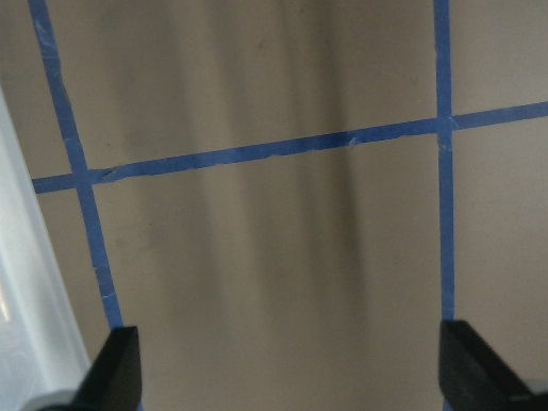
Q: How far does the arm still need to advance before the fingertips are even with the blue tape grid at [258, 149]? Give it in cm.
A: Approx. 16.6 cm
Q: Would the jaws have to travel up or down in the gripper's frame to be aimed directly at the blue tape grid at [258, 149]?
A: Up
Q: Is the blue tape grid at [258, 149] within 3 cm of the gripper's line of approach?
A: No
